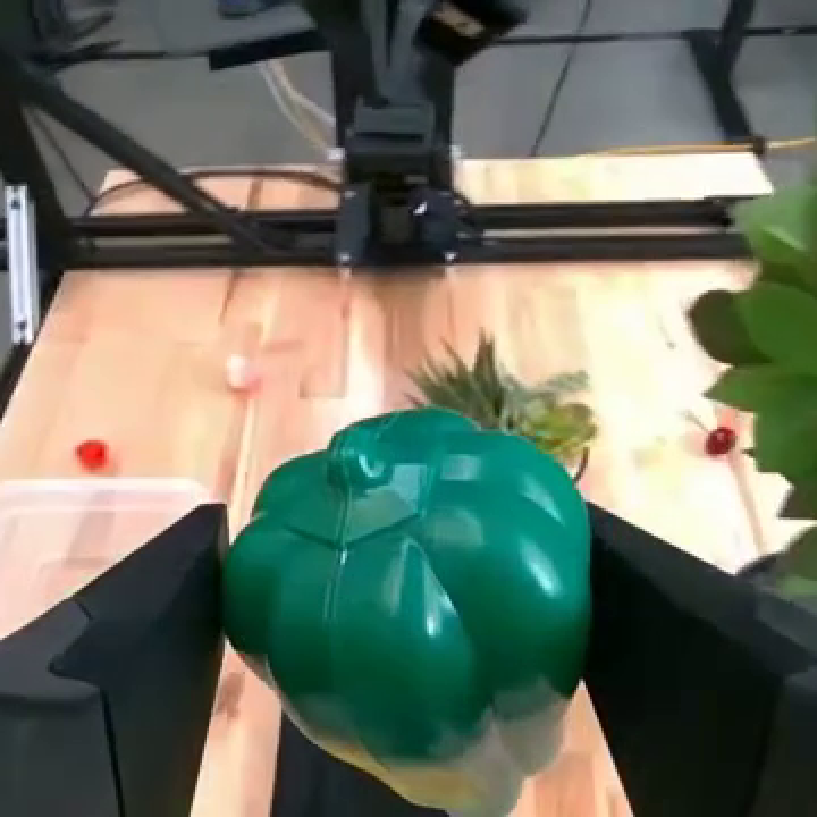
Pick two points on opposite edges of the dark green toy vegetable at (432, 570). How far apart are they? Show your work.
Actual span ≈ 4.5 cm
Endpoints: (336, 757), (504, 434)
Span in the image = √((504 - 336)² + (757 - 434)²) = 364 px
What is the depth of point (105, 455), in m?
0.624
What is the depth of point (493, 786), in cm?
9.2
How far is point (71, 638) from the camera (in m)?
0.067
